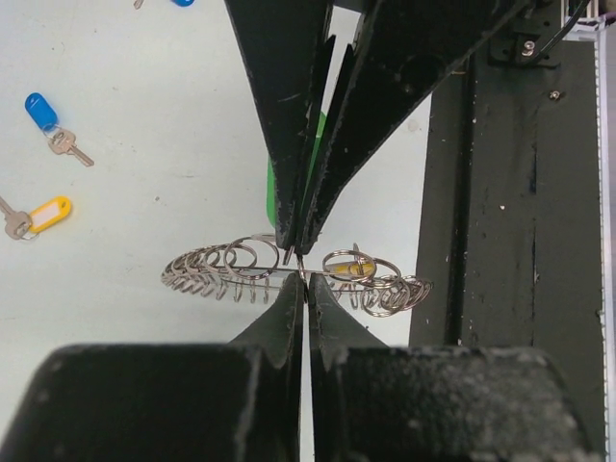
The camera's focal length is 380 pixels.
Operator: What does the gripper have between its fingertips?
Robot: A thin metal ring or wire
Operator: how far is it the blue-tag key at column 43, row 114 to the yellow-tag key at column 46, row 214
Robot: Roughly 4.2 inches
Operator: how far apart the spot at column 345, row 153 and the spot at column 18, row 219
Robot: Roughly 15.2 inches
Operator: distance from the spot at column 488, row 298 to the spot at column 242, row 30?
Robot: Roughly 12.7 inches
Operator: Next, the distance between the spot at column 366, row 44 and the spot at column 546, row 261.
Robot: Roughly 13.4 inches
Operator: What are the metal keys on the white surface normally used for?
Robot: They are used to open and close locks.
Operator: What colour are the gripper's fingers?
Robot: Black
